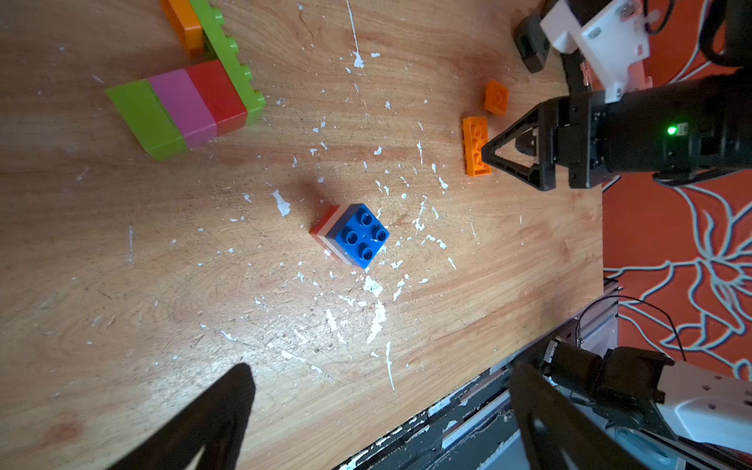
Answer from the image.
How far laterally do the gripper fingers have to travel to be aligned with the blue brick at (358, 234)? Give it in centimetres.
1.5 left
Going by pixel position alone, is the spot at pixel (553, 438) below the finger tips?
yes
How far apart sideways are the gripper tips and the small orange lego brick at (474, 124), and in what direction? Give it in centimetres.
11.0 right
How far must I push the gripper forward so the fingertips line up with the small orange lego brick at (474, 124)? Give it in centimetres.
26.4
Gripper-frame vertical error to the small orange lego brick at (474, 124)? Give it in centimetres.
4.9 up
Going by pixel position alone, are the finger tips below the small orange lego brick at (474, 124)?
yes
